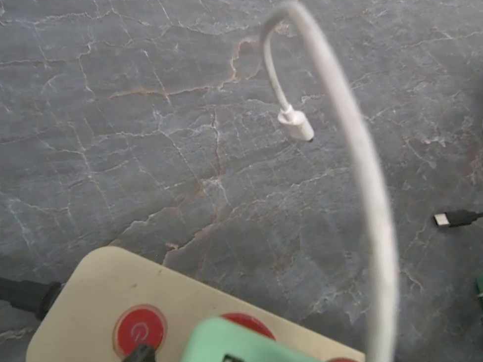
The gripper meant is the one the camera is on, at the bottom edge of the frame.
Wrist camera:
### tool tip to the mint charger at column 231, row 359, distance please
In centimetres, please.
About 2.2 centimetres.

